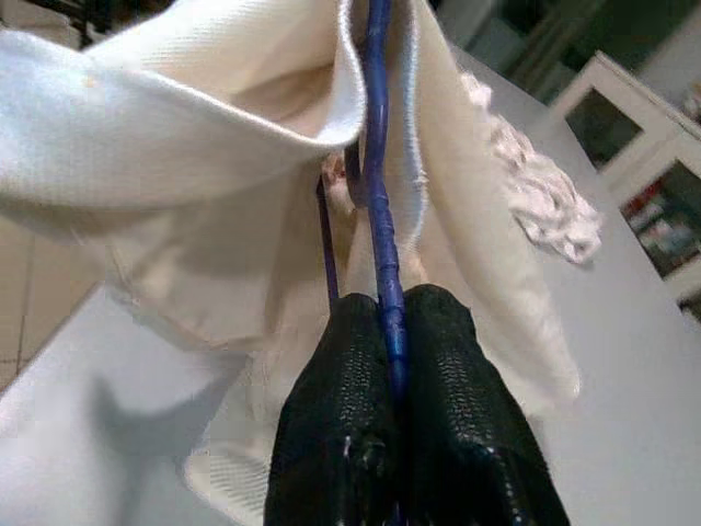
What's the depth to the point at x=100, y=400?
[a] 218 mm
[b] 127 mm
[a]
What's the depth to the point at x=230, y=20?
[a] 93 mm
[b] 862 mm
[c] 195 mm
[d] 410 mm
[a]
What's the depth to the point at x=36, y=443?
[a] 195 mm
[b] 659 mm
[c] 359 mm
[a]
